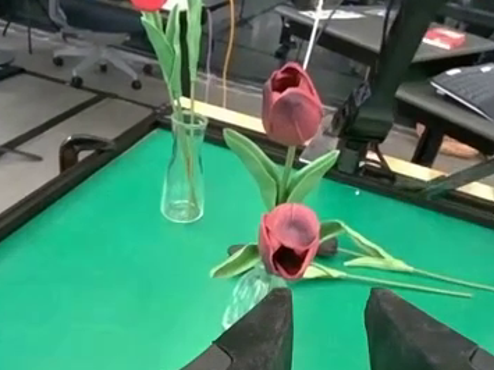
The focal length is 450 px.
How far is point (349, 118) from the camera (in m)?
0.723
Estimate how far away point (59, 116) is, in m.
2.575
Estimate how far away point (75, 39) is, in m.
3.261
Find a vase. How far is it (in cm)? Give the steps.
Position in the image: (182, 181)
Opposite edges: (182, 223), (186, 110)
Size in the image = √((186 − 182)² + (223 − 110)²) = 113 px
True size ≈ 15.9 cm
Distance = focal length × true size / size in the image = 450 × 15.9 / 113 = 63.3 cm
